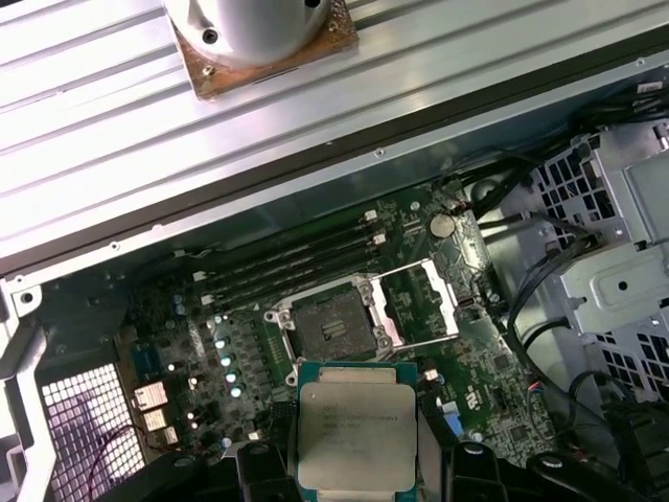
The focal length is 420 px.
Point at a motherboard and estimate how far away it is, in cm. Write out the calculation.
Pixel: (384, 279)
Endpoints: (139, 406), (502, 317)
Span in the image = sqrt((502 - 139)**2 + (406 - 317)**2) = 374 px
Real span ~ 29.6 cm
Distance from the camera = focal length * real span / span in the image = 420 * 29.6 / 374 = 33.2 cm
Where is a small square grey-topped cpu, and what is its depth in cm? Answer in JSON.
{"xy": [356, 428], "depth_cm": 15.0}
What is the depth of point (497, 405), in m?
0.338
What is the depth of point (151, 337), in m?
0.346
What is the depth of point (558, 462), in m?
0.105
